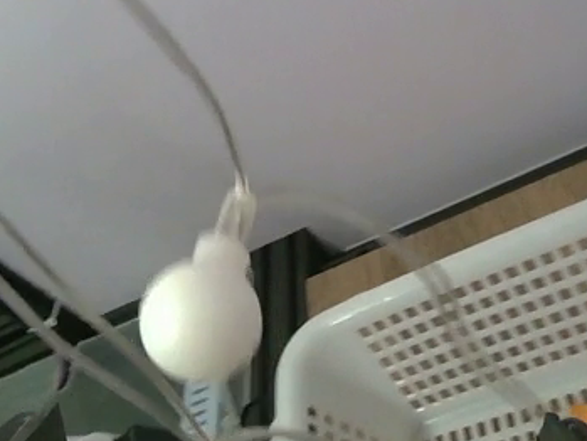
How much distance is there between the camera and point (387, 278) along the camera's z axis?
0.534 meters

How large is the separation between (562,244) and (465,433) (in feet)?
0.467

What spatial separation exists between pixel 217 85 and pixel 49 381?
0.395 m

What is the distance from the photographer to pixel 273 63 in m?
0.508

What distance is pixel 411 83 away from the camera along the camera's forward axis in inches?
20.55

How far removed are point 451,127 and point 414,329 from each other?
0.224m

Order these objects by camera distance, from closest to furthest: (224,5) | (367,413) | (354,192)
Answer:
1. (367,413)
2. (224,5)
3. (354,192)

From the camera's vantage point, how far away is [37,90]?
1.714ft

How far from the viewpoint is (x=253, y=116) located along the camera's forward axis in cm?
54.5

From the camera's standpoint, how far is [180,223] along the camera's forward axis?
63.2 centimetres

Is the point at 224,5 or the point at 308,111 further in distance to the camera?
the point at 308,111

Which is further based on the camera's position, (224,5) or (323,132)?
(323,132)

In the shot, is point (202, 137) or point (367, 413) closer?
point (367, 413)

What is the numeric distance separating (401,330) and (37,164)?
1.179 feet

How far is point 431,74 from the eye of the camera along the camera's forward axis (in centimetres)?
51.7

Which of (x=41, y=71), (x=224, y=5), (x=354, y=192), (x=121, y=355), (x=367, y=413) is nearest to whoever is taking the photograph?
(x=367, y=413)

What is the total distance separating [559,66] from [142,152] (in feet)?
1.154

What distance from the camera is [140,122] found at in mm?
546

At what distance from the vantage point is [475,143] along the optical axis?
566 mm

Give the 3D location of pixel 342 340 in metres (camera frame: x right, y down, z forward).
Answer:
(0.030, 0.073, 0.399)

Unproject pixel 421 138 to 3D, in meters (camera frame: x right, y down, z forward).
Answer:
(0.110, -0.070, 0.563)

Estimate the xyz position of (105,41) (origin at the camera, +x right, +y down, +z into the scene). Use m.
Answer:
(-0.140, -0.134, 0.494)

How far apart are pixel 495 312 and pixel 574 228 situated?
0.069m
